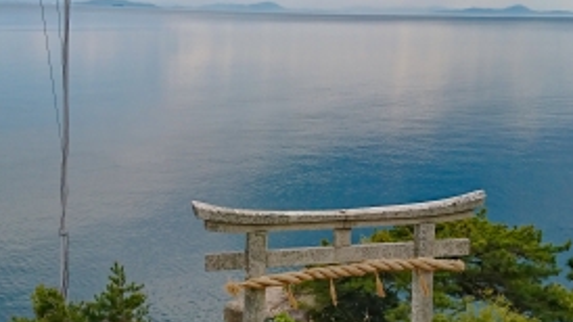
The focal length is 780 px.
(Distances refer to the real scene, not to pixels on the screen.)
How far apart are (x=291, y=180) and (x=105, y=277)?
56.3 ft

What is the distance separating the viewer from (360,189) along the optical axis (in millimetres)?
46675

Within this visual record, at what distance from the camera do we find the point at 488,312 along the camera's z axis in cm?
1637

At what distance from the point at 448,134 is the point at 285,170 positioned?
18.8 metres

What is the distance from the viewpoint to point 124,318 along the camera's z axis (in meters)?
13.7

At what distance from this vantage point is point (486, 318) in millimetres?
16058

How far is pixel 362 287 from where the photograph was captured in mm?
18404

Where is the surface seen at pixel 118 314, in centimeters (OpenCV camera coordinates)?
(-291, 267, 1358)

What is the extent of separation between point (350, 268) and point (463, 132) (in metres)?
53.8

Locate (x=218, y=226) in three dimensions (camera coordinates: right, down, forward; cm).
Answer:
(-100, 98, 1155)

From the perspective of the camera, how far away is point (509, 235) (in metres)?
20.0

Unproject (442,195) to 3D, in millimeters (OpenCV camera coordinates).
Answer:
(9114, 2039, 45769)

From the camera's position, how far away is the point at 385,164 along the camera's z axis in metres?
53.2

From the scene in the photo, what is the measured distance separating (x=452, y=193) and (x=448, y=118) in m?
26.9

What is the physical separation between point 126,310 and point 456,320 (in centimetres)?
690

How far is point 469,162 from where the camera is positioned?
54245 mm

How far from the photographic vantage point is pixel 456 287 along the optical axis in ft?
65.4
